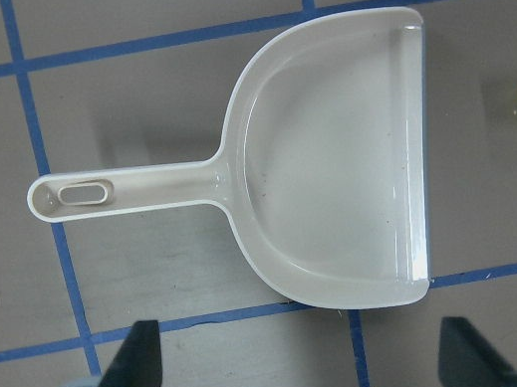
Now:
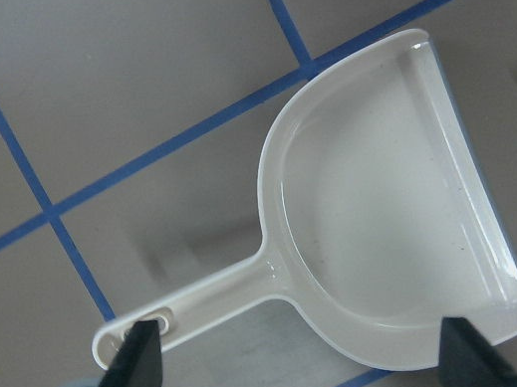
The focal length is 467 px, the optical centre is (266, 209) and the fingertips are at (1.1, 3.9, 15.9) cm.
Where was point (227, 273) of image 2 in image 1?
[175, 168]
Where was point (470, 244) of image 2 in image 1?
[396, 220]
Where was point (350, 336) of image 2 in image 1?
[266, 264]
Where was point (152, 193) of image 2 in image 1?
[127, 80]
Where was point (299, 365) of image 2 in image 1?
[212, 281]
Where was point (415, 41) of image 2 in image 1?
[410, 22]
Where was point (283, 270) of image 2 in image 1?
[227, 183]
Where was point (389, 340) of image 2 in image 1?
[298, 280]
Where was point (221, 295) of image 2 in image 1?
[164, 187]
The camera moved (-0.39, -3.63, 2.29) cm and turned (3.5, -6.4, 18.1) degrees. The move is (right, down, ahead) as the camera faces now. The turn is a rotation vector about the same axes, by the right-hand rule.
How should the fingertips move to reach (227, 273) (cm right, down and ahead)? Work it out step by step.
In image 1: (175, 168)
Lens distortion: small
Without the rotation = (175, 168) rotated by (-3.5, 6.4, -18.1) degrees = (224, 218)
Shift in y = 218 - 273 = -55 px
Pixels from centre = 218 - 209 = 9 px
Depth = (focal length * move down - pixels from centre * move ahead) / shift = (467 * (-3.63) - 9 * 2.29) / (-55) = (-1695.21 - 20.61) / (-55) = -1715.82 / (-55) = 31.2 cm
Right of the camera = (x - centre x) * depth / focal length = (227 - 266) * 31.2 / 467 = -2.6 cm
Down from the camera = (y - centre y) * depth / focal length = (273 - 209) * 31.2 / 467 = 4.3 cm
Offset = (right, down, depth) - fingertips = (-2.6, 4.3, 31.2) - (1.1, 3.9, 15.9) = (-3.7, 0.4, 15.3) cm
Between the fingers? no
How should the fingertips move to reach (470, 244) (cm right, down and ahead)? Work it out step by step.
In image 1: (396, 220)
Lens distortion: small
Without the rotation = (396, 220) rotated by (-3.5, 6.4, -18.1) degrees = (455, 198)
Shift in y = 198 - 244 = -46 px
Pixels from centre = 198 - 209 = -11 px
Depth = (focal length * move down - pixels from centre * move ahead) / shift = (467 * (-3.63) - (-11) * 2.29) / (-46) = (-1695.21 - (-25.19)) / (-46) = -1670.02 / (-46) = 36.3 cm
Right of the camera = (x - centre x) * depth / focal length = (470 - 266) * 36.3 / 467 = 15.9 cm
Down from the camera = (y - centre y) * depth / focal length = (244 - 209) * 36.3 / 467 = 2.7 cm
Offset = (right, down, depth) - fingertips = (15.9, 2.7, 36.3) - (1.1, 3.9, 15.9) = (14.8, -1.2, 20.4) cm
Between the fingers? no
